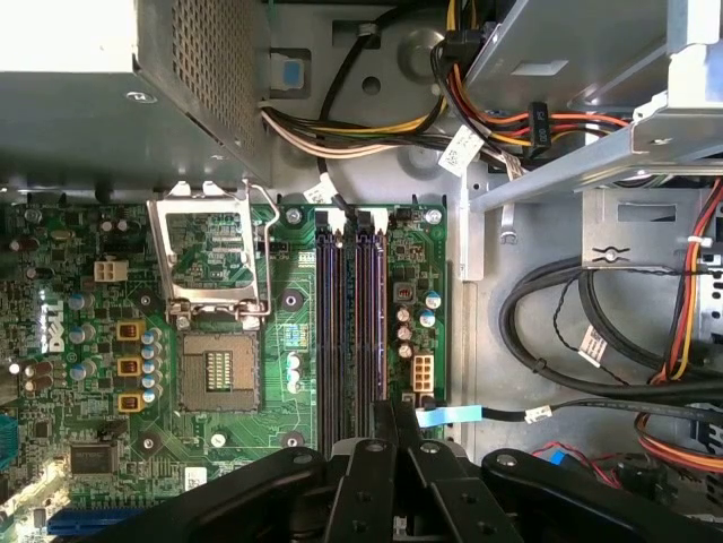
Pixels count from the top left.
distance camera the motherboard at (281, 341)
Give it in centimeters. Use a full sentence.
The distance between the lens and the motherboard at (281, 341) is 23.2 cm.
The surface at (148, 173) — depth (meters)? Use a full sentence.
The range from the camera to the surface at (148, 173) is 0.191 m.
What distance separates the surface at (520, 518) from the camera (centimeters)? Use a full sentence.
From where the picture was taken, the surface at (520, 518) is about 10.4 cm away.
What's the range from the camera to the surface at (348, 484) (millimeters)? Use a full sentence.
The camera sees the surface at (348, 484) at a depth of 95 mm.
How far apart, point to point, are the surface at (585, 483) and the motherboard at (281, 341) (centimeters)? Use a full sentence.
Measured in 3D, the distance from the surface at (585, 483) to the motherboard at (281, 341) is 16.3 cm.
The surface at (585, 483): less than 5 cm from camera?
nope
